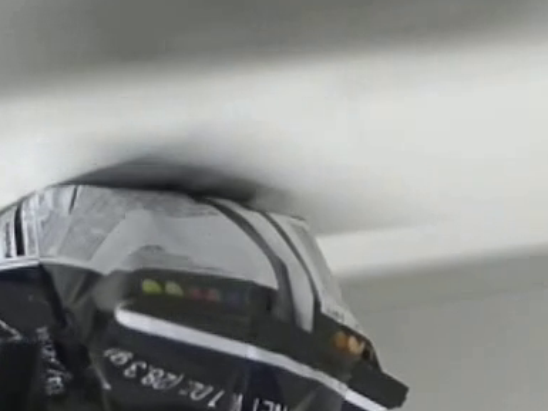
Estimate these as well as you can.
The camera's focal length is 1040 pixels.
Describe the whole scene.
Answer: A shiny, crumpled packet with black and silvery-grey areas fills the lower left of the view, with white printing and small coloured dots on it. Behind it are plain, pale surfaces in white and grey, with a dark shadow just above the packet.
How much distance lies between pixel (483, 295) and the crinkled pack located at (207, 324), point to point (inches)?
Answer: 9.9
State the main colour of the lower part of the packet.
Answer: The lower part of the packet is black.
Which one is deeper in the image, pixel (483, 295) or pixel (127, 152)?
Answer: pixel (483, 295)
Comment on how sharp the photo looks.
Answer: The photo is soft and somewhat blurry, with smeared detail in the background.
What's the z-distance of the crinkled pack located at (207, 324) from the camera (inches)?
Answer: 10.4
